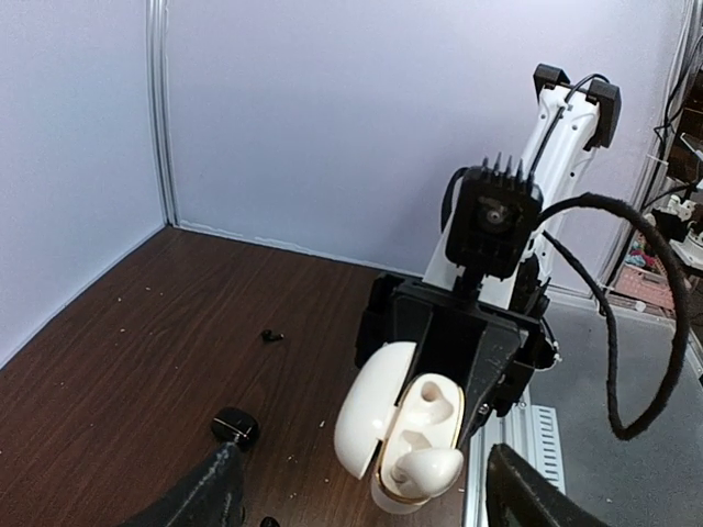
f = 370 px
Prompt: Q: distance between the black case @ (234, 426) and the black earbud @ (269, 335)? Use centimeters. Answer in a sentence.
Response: A string stretched from the black case @ (234, 426) to the black earbud @ (269, 335) would measure 17.9 cm.

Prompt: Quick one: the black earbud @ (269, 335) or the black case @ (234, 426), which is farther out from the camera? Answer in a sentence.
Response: Between the black earbud @ (269, 335) and the black case @ (234, 426), the one that lies farther from the camera is the black earbud.

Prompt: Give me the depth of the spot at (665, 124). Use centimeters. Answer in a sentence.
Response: The spot at (665, 124) sits 46.7 cm from the camera.

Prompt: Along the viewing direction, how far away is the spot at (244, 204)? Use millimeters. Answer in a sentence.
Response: From the lens, the spot at (244, 204) is about 790 mm away.

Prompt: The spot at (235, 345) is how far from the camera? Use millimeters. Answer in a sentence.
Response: The depth of the spot at (235, 345) is 518 mm.

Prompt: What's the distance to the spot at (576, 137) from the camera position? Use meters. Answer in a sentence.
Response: The spot at (576, 137) lies at roughly 0.297 m from the camera.

